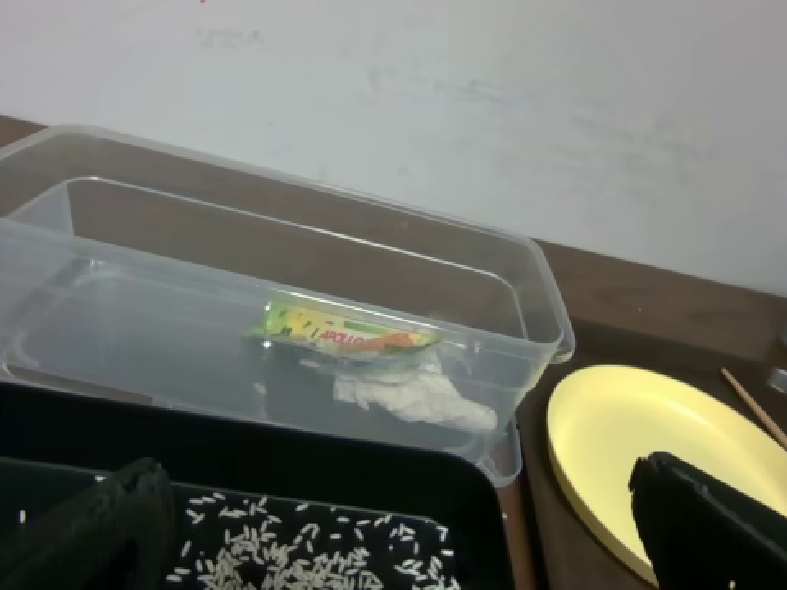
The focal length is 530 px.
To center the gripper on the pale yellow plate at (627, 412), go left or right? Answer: right
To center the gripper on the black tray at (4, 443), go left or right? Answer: left
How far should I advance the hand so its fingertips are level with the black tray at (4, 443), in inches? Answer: 4.6
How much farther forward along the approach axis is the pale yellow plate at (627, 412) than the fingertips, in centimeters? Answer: 23.9
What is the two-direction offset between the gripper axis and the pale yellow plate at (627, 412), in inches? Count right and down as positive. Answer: 6.5, 6.8
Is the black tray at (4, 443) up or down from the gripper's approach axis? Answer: down
